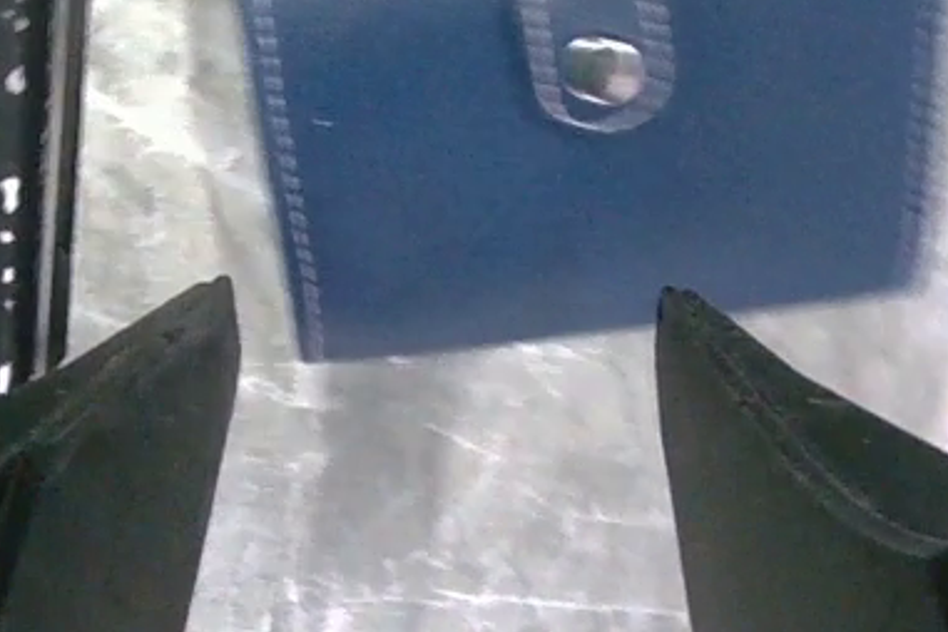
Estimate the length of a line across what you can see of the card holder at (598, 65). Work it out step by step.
Actual size: about 10.3 cm
Edge pixels: (262, 135), (942, 45)
Size in pixels = sqrt((942 - 262)^2 + (135 - 45)^2) = 686 px
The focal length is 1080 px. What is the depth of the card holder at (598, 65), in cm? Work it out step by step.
Distance from the camera = focal length * actual size / size in pixels = 1080 * 10.3 / 686 = 16.2 cm
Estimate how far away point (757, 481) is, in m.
0.094
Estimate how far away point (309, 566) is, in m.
0.220
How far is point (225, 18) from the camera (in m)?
0.179
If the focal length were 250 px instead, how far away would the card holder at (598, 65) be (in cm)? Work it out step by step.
Distance from the camera = focal length * actual size / size in pixels = 250 * 10.3 / 686 = 3.8 cm
